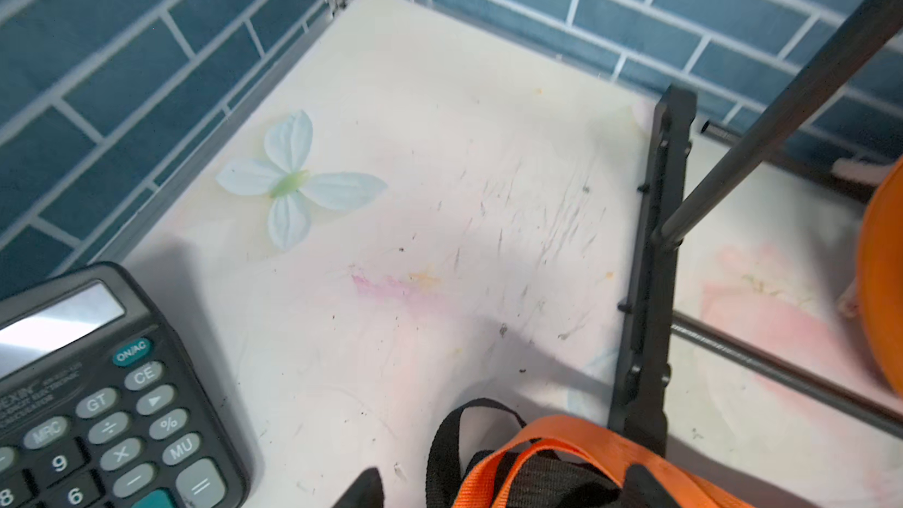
Are my fingertips within 50 cm of the calculator near (93,421)? -> Yep
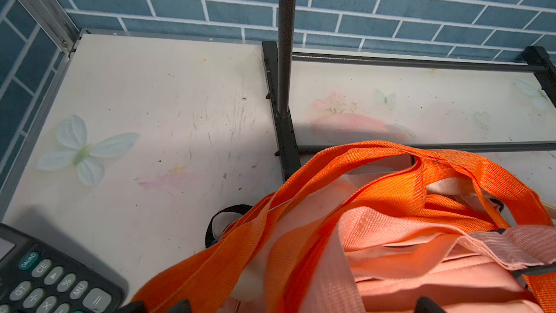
Are my fingertips within 20 cm of the calculator near (39,292)? -> Nope
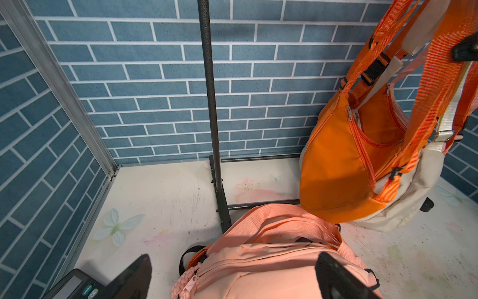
Are my fingertips within 74 cm of the orange bag near (335,161)? -> Yep
